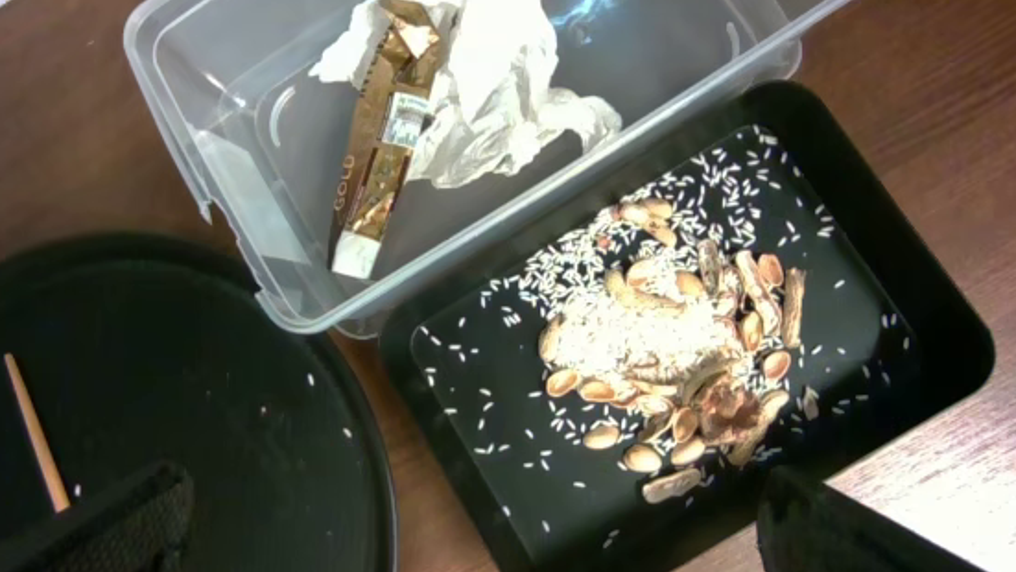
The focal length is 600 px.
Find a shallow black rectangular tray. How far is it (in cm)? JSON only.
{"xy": [585, 543], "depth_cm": 33.7}
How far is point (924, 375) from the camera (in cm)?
32.3
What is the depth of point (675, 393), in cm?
33.4
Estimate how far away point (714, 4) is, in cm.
36.2
